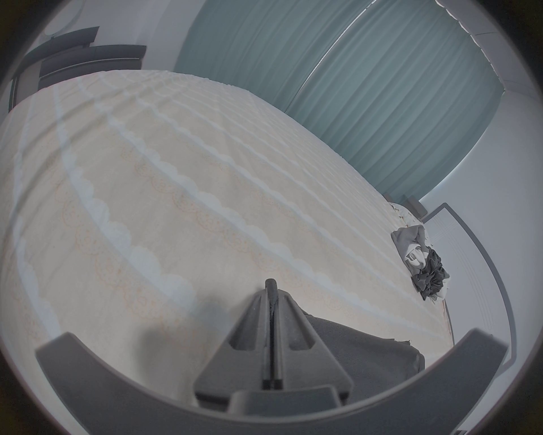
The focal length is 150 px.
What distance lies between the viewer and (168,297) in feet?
0.231

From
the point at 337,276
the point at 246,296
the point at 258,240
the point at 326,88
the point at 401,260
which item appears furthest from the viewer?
the point at 326,88

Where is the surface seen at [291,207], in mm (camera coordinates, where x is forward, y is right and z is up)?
(195, 28, 13)

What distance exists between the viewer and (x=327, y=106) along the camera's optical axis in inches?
42.52

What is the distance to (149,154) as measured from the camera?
0.400ft

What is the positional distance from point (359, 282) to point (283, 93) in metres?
1.573

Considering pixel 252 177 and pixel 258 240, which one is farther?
pixel 252 177

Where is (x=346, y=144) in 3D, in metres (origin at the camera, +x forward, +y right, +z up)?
(1.225, 0.719, 0.701)

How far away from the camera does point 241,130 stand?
0.921 ft

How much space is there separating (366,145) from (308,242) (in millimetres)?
1496

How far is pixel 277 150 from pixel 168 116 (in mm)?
223

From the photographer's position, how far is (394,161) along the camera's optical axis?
112.4 cm

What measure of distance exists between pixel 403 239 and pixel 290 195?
1.577ft

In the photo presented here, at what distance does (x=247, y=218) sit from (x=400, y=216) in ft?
4.252

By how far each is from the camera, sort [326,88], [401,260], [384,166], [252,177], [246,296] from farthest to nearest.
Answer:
[384,166] → [326,88] → [401,260] → [252,177] → [246,296]

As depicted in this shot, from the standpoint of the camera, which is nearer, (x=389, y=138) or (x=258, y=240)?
(x=258, y=240)

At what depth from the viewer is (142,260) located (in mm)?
73

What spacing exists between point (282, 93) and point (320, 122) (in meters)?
0.454

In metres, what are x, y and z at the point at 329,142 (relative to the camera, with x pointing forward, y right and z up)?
(1.273, 0.568, 0.723)

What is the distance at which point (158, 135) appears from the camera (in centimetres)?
14.3

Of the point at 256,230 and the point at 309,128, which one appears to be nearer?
the point at 256,230

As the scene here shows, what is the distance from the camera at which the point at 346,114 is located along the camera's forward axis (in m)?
1.069

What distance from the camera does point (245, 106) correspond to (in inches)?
18.07
